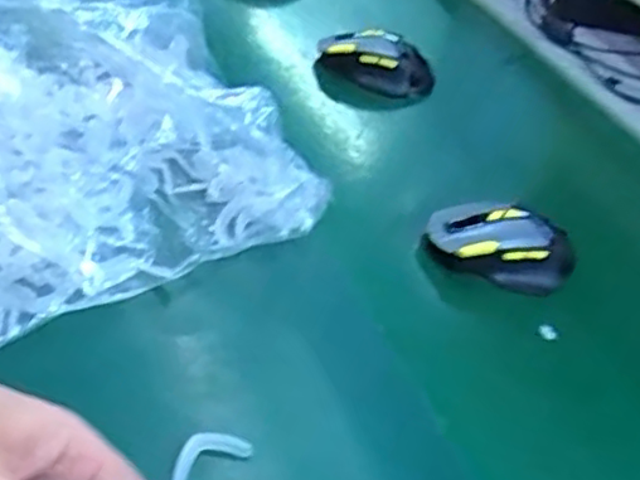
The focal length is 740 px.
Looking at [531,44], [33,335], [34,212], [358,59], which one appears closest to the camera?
[33,335]

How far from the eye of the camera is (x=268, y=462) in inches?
16.96

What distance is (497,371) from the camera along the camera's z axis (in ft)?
1.661

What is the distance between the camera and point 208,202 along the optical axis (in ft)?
1.748

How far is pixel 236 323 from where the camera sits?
1.550ft

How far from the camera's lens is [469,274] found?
555 millimetres

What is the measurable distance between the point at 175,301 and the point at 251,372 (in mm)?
66

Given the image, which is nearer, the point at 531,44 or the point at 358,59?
the point at 358,59

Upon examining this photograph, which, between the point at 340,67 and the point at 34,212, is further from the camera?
the point at 340,67

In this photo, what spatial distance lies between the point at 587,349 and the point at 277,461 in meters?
0.241

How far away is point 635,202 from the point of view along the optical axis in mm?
725

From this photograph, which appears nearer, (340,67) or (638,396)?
(638,396)

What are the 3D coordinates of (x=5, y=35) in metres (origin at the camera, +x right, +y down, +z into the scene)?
(-0.255, -0.166, 0.596)

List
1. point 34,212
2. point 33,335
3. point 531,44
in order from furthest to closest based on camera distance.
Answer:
point 531,44, point 34,212, point 33,335

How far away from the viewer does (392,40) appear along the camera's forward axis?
746 mm

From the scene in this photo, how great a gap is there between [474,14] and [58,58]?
0.540 meters

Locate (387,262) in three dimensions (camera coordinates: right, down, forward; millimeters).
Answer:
(49, 17, 541)

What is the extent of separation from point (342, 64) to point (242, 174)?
23.8 centimetres

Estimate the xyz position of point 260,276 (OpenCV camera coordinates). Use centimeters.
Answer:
(-4.1, 2.5, 49.9)

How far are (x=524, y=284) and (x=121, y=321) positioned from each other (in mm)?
294

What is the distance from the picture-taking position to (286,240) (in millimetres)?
521

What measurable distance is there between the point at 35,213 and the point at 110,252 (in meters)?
0.055

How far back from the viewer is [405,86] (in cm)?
73.7
